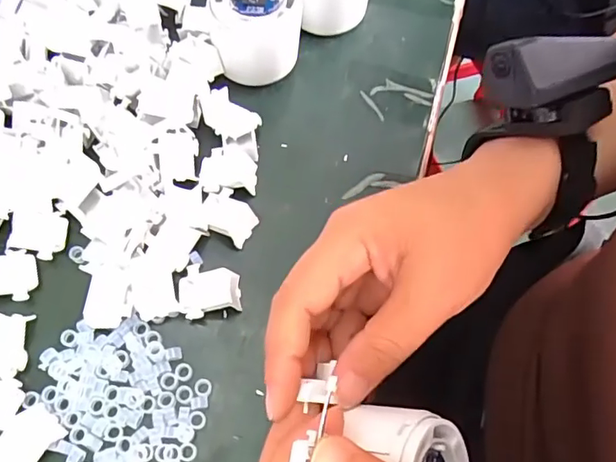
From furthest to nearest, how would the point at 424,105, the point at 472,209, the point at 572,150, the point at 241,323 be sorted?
the point at 424,105 → the point at 241,323 → the point at 572,150 → the point at 472,209

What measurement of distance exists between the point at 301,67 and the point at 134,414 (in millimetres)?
248

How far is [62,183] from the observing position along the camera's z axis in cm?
29.6

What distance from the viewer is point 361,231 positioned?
217 millimetres

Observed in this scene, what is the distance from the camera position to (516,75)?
23.4cm

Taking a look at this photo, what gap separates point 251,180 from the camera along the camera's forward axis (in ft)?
1.055

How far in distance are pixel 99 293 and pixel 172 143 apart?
9.9 centimetres

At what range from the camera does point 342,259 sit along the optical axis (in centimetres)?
21.6

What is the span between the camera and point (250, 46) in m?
0.320

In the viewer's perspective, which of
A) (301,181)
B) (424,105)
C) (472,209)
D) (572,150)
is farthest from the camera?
(424,105)

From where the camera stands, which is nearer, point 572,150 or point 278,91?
point 572,150

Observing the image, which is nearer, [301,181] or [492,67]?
[492,67]

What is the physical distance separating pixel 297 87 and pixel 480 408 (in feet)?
0.832

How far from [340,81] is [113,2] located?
16.4cm

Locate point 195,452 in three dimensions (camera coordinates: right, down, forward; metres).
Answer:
(-0.056, 0.110, 0.252)

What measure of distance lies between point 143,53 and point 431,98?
19.2 centimetres

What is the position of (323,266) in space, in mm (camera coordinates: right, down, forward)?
(6, 15, 216)

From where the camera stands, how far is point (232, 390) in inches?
10.49

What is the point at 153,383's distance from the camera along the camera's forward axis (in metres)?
0.262

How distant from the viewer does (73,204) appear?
0.295 metres

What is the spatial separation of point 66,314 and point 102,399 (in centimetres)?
5.1

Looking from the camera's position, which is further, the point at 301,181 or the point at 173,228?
the point at 301,181

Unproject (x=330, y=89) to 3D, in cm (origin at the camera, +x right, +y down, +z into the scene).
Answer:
(1.5, -9.6, 36.1)
